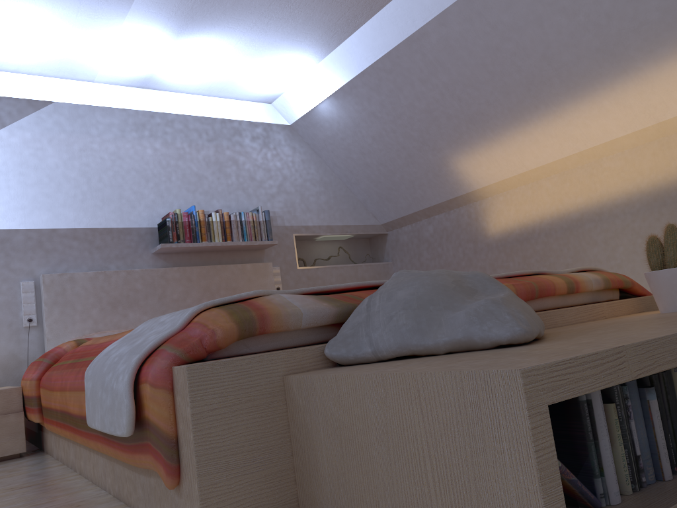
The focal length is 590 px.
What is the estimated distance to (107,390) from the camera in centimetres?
142

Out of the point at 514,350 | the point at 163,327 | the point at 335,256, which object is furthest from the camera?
the point at 335,256

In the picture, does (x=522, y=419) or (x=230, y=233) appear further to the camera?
(x=230, y=233)

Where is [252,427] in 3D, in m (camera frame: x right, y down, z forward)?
(-0.18, 0.36, 1.22)

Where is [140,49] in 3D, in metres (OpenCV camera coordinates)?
(-1.30, -1.35, 3.85)

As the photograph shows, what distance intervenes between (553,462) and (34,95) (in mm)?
4207

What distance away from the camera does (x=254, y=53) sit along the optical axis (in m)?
4.13

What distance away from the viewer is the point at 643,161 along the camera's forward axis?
11.5 ft

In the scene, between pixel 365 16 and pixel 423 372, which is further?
pixel 365 16

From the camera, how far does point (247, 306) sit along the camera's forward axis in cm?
140

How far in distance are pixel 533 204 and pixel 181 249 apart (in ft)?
8.29

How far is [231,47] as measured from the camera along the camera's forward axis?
13.1ft

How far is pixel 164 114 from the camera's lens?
176 inches

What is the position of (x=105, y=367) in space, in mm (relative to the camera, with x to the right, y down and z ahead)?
(-601, 292, 1511)

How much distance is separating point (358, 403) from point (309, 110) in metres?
4.07

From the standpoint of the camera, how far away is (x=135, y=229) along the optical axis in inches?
165

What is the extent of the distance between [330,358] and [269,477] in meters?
0.28

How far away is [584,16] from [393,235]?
105 inches

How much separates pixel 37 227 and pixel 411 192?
111 inches

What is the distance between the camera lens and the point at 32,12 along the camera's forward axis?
3.31 metres

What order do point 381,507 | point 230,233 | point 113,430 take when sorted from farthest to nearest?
point 230,233
point 113,430
point 381,507

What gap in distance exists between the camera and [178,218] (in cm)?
421

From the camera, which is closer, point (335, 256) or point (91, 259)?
point (91, 259)
